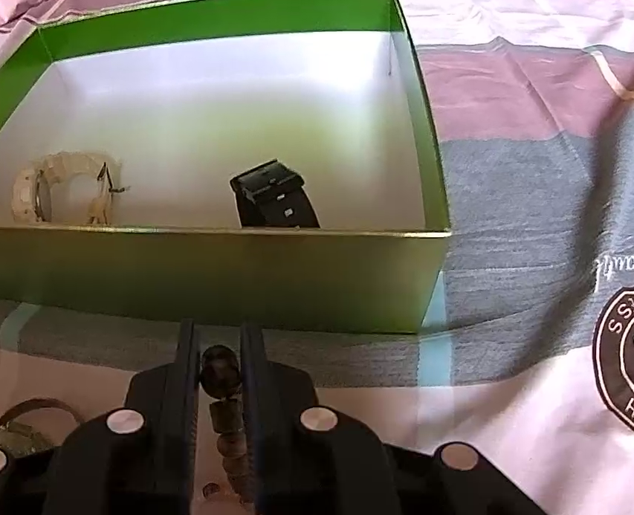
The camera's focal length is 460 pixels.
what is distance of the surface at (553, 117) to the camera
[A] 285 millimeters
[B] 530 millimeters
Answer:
A
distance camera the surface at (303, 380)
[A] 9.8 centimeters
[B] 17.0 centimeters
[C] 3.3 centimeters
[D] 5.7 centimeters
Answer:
A
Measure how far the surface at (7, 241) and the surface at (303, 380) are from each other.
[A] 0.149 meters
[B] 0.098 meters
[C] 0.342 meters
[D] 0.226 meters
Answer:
A
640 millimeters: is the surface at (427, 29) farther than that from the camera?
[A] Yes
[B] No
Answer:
B
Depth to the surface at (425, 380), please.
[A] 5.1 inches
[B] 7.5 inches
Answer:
B
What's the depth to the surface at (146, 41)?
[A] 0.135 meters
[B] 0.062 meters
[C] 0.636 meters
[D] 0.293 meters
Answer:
D
